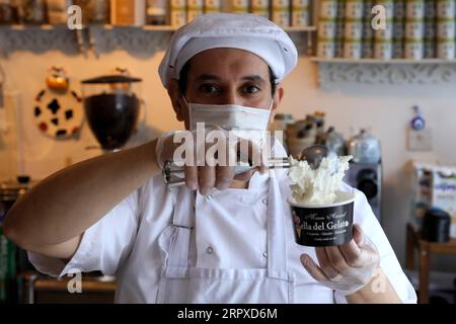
What would a ruler say the black ice cream cup is, lengthwise?
around 0.09 m

Tell me the width of the latex glove at pixel <210, 161> in the real world.
around 0.10 m

I'm about to grab the cow-print plate. How wide is it?
around 0.19 m

